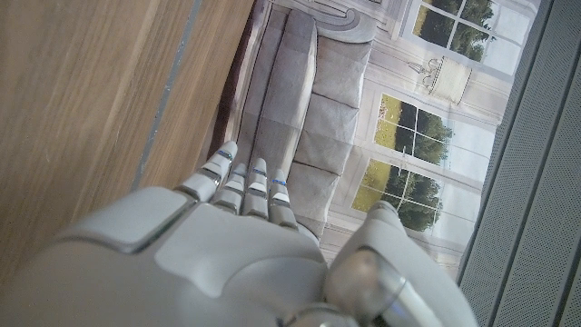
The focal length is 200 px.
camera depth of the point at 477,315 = 119.7 centimetres
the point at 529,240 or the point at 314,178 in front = the point at 314,178
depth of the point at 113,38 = 18.8 centimetres
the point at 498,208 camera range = 126.7 centimetres
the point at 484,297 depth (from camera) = 119.7 centimetres
